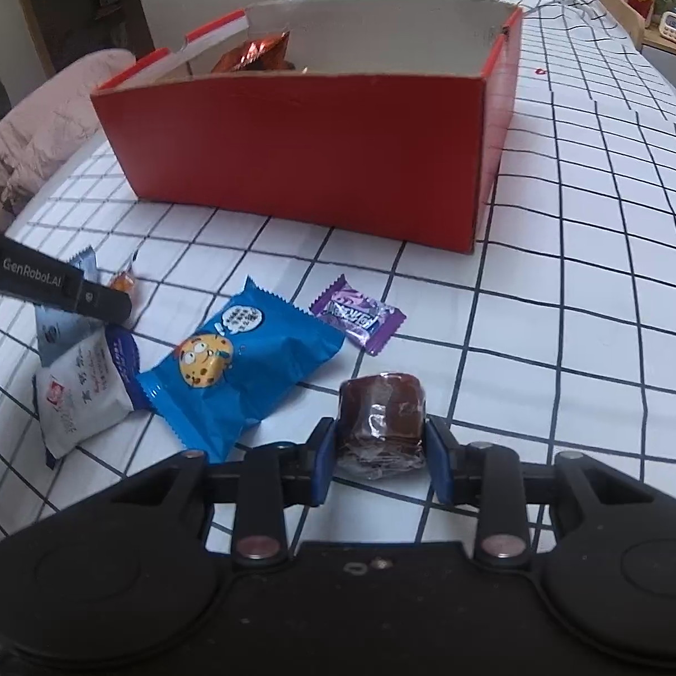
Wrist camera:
What would you say the width of the blue biscuit packet near <241, 369> is? Answer in a sentence. Answer: That'd be about 50 mm.
Report the depth value at the blue biscuit packet near <241, 369>. Answer in a sentence. Answer: I'd estimate 164 mm.
In this picture, how far from the camera is the small purple candy bar near <358, 316>? Answer in a sentence. Answer: It's 203 mm away.
Find the real distance, not the image one, between the white-and-blue packet near <84, 391> and the small purple candy bar near <358, 316>. Tell me briefly. Answer: approx 151 mm
Checking: how far is the white-and-blue packet near <84, 391> from my camera right now? Tell me briefly. Answer: Depth: 175 mm.
